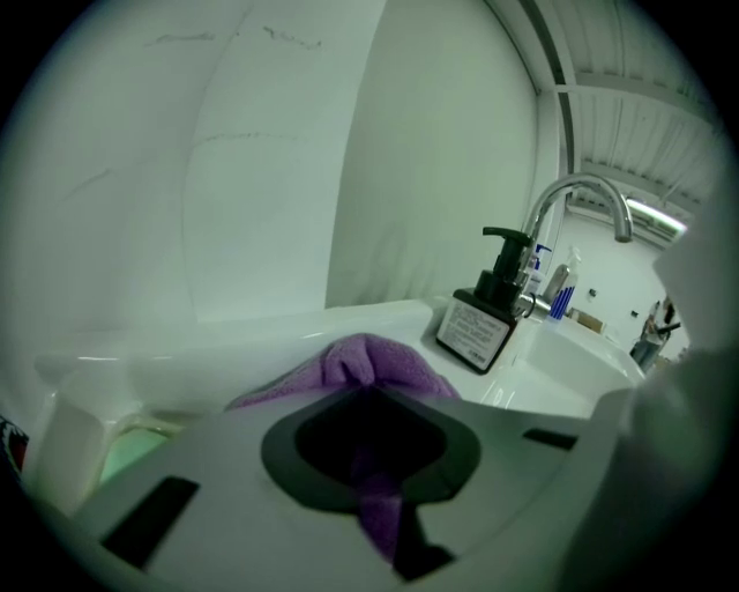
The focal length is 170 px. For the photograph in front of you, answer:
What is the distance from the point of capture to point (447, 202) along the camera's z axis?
43.2cm

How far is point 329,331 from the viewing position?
0.408 ft

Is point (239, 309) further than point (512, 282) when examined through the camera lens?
No

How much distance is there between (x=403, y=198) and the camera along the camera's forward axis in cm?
34.6

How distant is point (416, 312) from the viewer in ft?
0.556

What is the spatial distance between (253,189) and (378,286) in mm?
337

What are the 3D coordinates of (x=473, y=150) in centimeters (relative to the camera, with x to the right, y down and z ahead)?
(33.8, -46.4, 41.0)

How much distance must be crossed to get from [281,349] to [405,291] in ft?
1.309

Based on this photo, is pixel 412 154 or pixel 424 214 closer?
pixel 412 154

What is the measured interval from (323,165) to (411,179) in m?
0.324

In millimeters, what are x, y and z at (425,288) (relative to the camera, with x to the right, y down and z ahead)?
(176, -24, 520)

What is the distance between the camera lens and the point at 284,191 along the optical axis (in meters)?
0.090

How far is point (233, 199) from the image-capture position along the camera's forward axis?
76 mm

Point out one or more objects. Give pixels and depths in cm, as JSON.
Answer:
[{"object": "cloth", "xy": [373, 361], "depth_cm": 10.9}]

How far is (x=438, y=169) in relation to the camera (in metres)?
0.365

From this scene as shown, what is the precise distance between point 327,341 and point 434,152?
0.479 metres

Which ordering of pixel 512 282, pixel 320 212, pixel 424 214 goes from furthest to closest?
pixel 424 214, pixel 512 282, pixel 320 212

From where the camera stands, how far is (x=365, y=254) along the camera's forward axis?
0.350 meters
